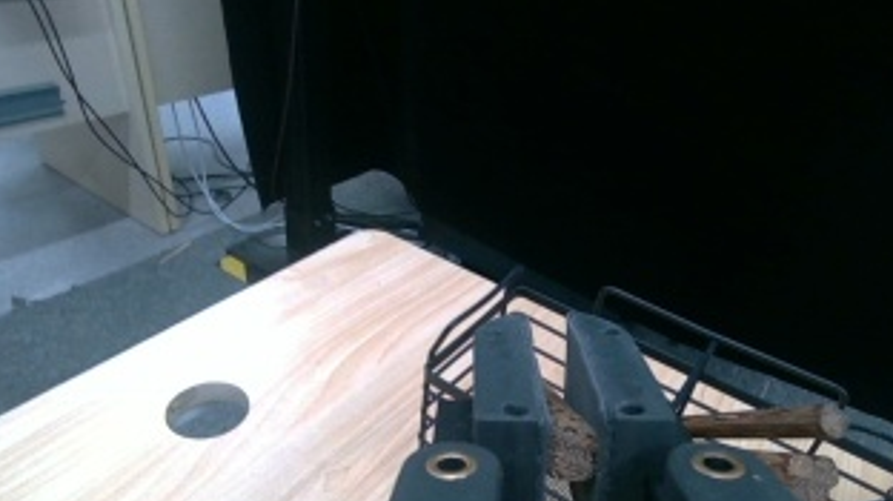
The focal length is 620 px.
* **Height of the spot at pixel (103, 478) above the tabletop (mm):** 0
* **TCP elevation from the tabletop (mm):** 228
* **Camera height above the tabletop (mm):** 303
